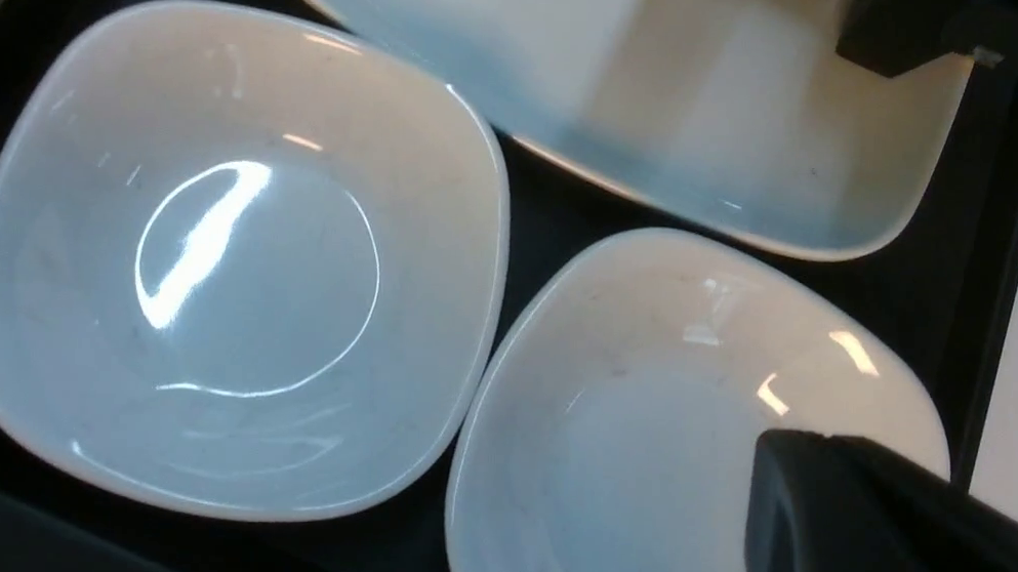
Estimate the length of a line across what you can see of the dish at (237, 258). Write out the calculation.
True span ~ 12.5 cm
Edge pixels: (167, 508), (309, 25)
Span in the image = sqrt((309 - 167)**2 + (508 - 25)**2) = 503 px
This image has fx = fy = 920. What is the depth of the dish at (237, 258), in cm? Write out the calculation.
Depth = focal length * true span / span in the image = 920 * 12.5 / 503 = 22.9 cm
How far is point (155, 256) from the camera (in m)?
0.241
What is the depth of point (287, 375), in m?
0.240
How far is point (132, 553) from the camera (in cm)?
22.0
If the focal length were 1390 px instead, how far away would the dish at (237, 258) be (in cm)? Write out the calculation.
Depth = focal length * true span / span in the image = 1390 * 12.5 / 503 = 34.5 cm
